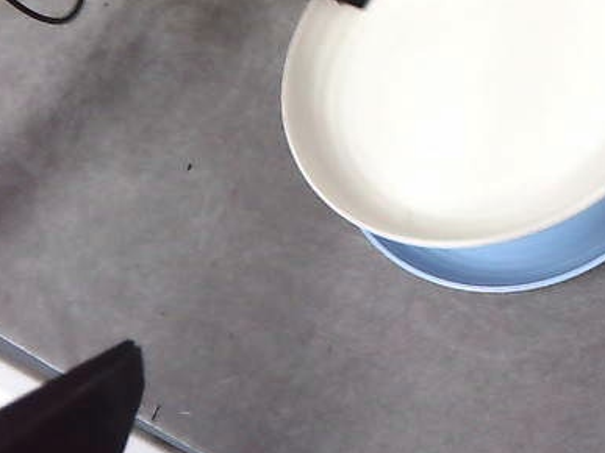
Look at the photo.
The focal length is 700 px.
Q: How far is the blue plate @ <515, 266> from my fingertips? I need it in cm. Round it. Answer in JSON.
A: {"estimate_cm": 25}
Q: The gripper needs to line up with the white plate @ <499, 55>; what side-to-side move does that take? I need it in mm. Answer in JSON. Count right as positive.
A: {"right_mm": 51}
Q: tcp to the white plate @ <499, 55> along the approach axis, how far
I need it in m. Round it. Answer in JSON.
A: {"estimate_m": 0.27}
